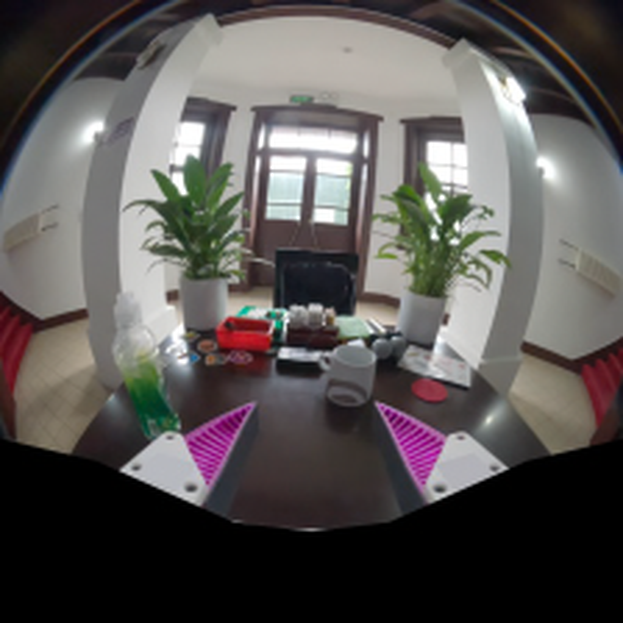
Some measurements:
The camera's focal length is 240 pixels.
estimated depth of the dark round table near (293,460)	0.3 m
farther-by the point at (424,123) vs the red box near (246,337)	1.9 m
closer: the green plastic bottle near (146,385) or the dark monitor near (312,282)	The green plastic bottle
